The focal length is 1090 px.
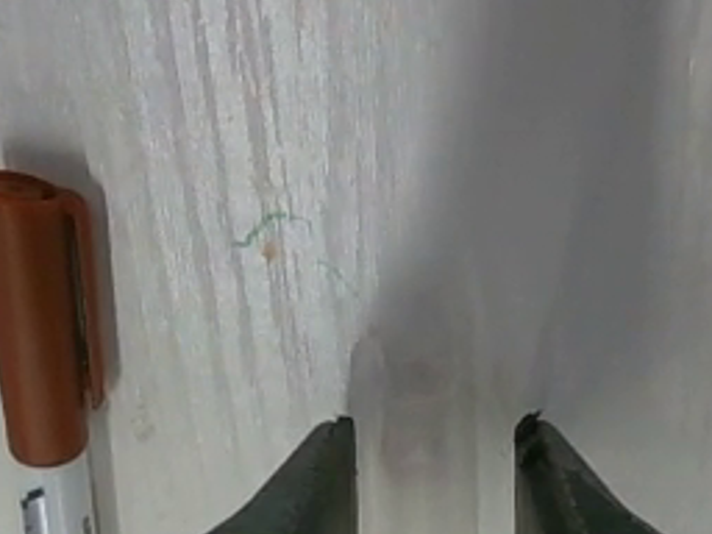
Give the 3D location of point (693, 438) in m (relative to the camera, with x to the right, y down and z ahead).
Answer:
(0.047, 0.024, 0.147)

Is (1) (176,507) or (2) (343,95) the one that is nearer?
(2) (343,95)

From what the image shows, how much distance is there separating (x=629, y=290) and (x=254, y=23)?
58mm

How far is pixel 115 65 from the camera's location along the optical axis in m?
0.141

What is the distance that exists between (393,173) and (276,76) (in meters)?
0.019

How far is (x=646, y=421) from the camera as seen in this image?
148mm

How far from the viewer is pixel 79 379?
155 mm

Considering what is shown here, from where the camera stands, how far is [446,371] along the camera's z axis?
150 mm

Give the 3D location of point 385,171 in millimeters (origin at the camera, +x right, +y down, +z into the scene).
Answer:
(4, -12, 140)

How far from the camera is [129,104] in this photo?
0.143 m

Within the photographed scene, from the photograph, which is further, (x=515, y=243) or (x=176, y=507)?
(x=176, y=507)

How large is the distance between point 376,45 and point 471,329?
1.57 inches

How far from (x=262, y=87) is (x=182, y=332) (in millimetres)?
38

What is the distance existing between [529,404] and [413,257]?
0.027 m

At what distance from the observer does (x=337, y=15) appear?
0.133m

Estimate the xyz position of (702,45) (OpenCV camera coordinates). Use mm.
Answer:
(41, -26, 126)

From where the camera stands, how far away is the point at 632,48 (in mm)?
128

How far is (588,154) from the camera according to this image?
0.440 ft

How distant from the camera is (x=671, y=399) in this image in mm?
146

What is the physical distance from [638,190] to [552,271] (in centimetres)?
1.6
